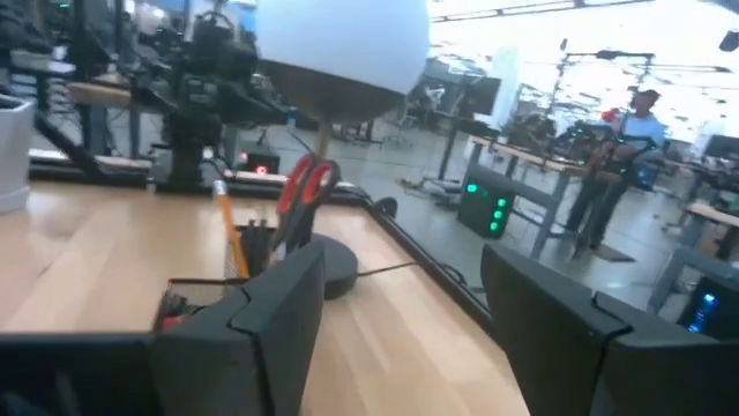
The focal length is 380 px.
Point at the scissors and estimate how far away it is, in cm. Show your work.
Pixel: (306, 191)
Edges: (270, 252), (323, 161)
Apparent size = √((323 - 270)² + (252 - 161)²) = 105 px
True size ≈ 9.8 cm
Depth = focal length × true size / apparent size = 380 × 9.8 / 105 = 35.5 cm
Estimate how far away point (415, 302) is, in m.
0.490
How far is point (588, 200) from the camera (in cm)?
438.0
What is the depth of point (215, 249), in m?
0.517
